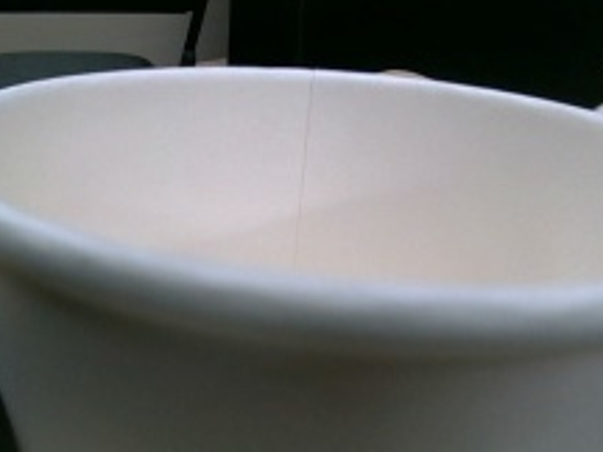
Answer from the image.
extra depth of the spot at (20, 104) over the cup at (336, 339) = 35 mm
extra depth of the spot at (258, 6) over the spot at (579, 179) = 1394 mm
extra depth of the spot at (428, 1) over the spot at (598, 442) = 1222 mm
the spot at (124, 285) distance from lens = 39 mm
depth of the spot at (149, 291) = 39 mm
Distance (the spot at (149, 291), the spot at (428, 1)) = 1344 mm
